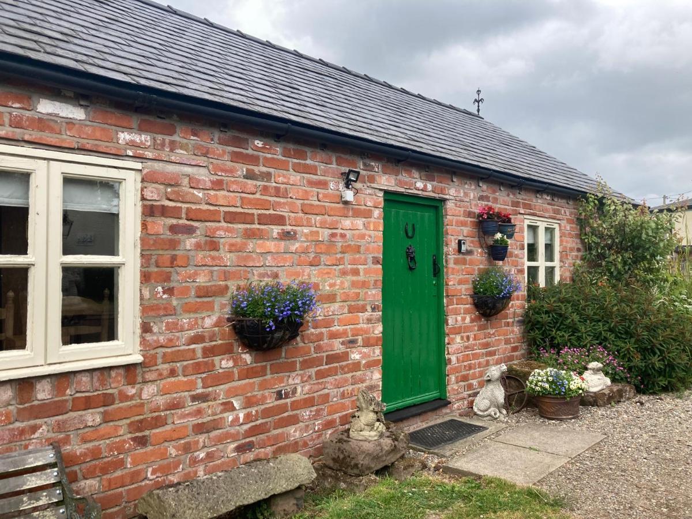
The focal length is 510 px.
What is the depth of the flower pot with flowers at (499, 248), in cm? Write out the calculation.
Edges: (501, 233), (495, 261)
Real size ≈ 37.2 cm
Size in the image = sqrt((501 - 495)^2 + (261 - 233)^2) = 29 px
Depth = focal length * real size / size in the image = 510 * 37.2 / 29 = 654.2 cm
